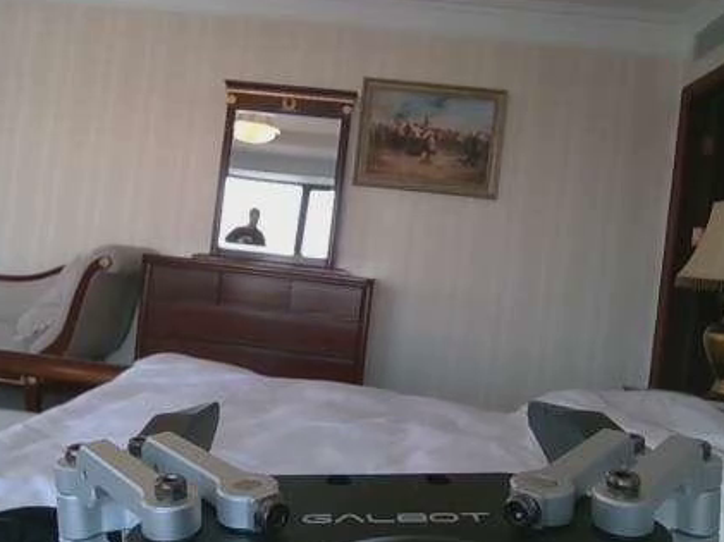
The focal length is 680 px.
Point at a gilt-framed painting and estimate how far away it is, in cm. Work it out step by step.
Position in the image: (429, 138)
Edges: (360, 131), (500, 144)
Apparent size = sqrt((500 - 360)^2 + (144 - 131)^2) = 141 px
Real size: about 77.0 cm
Depth = focal length * real size / apparent size = 680 * 77.0 / 141 = 371.3 cm
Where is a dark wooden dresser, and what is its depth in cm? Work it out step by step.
Position in the image: (284, 320)
Edges: (141, 305), (367, 330)
Apparent size = sqrt((367 - 141)^2 + (330 - 305)^2) = 227 px
Real size: about 111.2 cm
Depth = focal length * real size / apparent size = 680 * 111.2 / 227 = 333.1 cm
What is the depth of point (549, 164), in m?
3.688
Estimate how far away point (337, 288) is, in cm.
329.0
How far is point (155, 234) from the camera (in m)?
3.784
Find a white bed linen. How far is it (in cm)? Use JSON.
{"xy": [279, 424], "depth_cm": 126.7}
